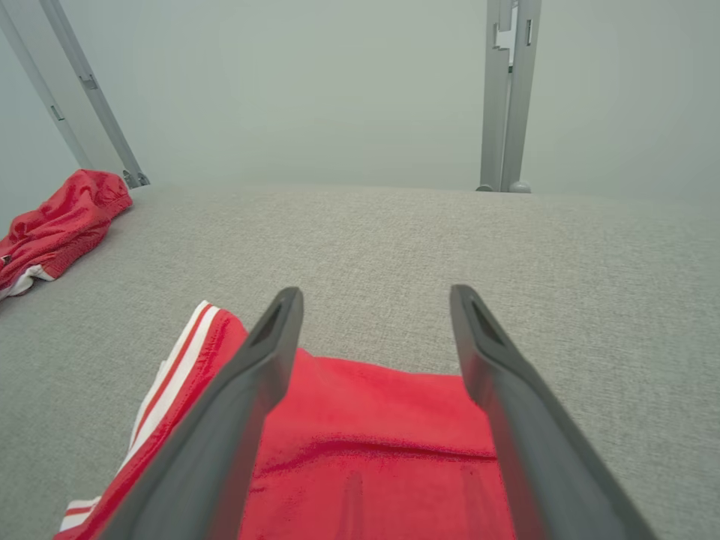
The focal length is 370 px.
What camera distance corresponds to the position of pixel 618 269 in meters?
0.274

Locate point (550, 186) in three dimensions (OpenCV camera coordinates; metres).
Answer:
(0.334, -0.147, 0.642)

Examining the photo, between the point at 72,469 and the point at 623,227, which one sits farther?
the point at 623,227

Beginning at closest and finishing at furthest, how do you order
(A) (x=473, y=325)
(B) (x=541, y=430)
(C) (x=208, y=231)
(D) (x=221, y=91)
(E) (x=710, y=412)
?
(B) (x=541, y=430), (A) (x=473, y=325), (E) (x=710, y=412), (C) (x=208, y=231), (D) (x=221, y=91)

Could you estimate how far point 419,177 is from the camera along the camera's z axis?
71.3 centimetres

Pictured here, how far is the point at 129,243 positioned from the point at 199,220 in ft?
0.266

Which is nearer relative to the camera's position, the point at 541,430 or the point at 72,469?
the point at 541,430

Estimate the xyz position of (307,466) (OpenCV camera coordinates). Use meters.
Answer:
(-0.025, 0.092, 0.173)

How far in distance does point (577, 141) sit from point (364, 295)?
50.5cm

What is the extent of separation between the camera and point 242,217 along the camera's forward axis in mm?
424

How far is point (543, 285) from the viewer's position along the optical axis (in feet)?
0.887

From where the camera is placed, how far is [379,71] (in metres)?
0.624

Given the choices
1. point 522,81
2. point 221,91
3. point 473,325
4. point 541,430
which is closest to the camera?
point 541,430

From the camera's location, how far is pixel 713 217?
1.022 ft

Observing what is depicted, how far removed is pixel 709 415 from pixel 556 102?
517mm

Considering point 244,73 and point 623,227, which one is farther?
point 244,73

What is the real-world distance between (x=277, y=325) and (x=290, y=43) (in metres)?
0.697

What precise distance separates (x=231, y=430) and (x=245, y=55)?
2.560ft

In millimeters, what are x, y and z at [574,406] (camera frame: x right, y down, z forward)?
(116, 74, 198)

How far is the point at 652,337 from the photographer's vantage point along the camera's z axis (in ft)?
0.737

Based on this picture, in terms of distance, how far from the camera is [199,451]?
2.45 inches

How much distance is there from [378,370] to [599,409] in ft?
0.396

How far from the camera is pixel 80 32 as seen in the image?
30.76 inches
